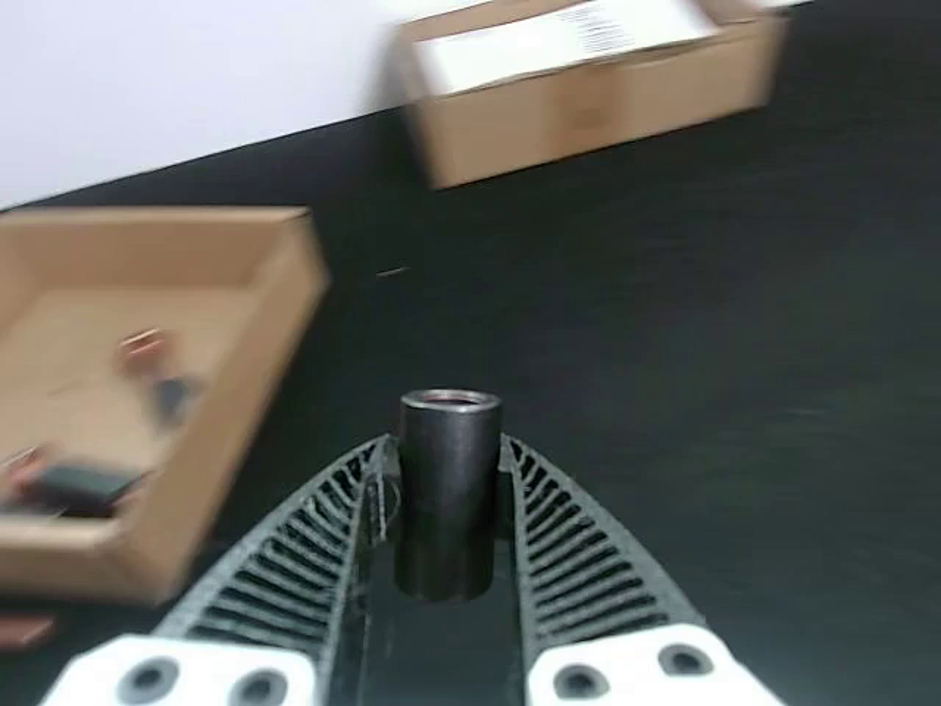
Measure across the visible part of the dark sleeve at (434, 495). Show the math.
Real size ~ 1.9 cm
Edge pixels: (400, 494), (497, 497)
Size in the image = sqrt((497 - 400)**2 + (497 - 494)**2) = 97 px
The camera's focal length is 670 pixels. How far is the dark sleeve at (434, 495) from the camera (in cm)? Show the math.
Distance = focal length * real size / size in the image = 670 * 1.9 / 97 = 13.1 cm
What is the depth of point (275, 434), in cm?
26.7
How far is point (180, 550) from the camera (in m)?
0.219
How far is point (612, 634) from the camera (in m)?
0.087
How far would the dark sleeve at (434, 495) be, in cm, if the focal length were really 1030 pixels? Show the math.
Distance = focal length * real size / size in the image = 1030 * 1.9 / 97 = 20.2 cm
